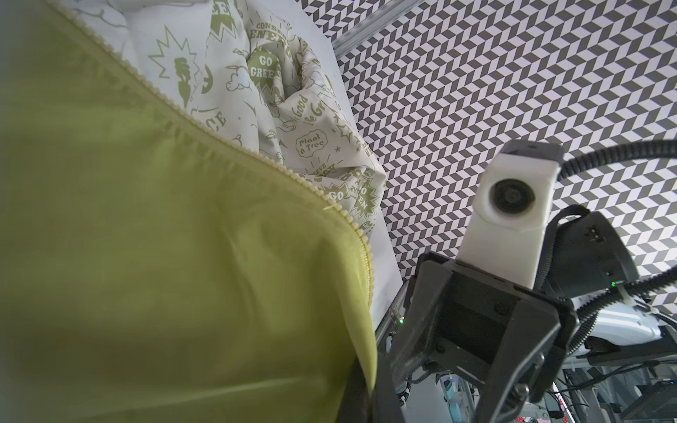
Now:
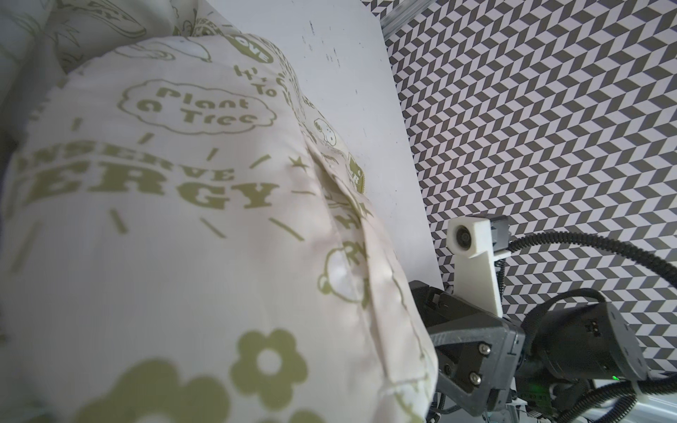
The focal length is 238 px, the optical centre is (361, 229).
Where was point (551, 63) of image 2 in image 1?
[487, 79]
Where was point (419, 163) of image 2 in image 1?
[384, 165]
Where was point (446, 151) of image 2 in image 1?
[409, 153]
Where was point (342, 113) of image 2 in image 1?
hidden
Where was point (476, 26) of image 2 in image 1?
[426, 47]
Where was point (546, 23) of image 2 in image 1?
[481, 47]
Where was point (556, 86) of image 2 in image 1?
[492, 98]
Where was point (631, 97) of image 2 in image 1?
[547, 106]
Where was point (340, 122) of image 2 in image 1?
hidden
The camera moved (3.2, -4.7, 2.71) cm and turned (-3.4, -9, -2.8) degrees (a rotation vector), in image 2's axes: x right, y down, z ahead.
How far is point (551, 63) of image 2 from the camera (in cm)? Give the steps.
In image 1: (487, 79)
Lens distortion: small, but non-square pixels can throw off triangulation
Depth ≈ 50.4 cm
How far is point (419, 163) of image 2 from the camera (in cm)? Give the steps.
In image 1: (384, 165)
Lens distortion: small
Corrected for the turn = (384, 165) rotated by (3.4, 9, 2.8) degrees = (427, 150)
Disparity in y = 150 − 163 = -13 px
Pixels from centre = 150 − 229 = -79 px
Depth = (focal length × move down − pixels from centre × move ahead) / disparity = (238 × (-4.7) − (-79) × 2.71) / (-13) = (-1118.6 − (-214.09)) / (-13) = -904.51 / (-13) = 69.6 cm
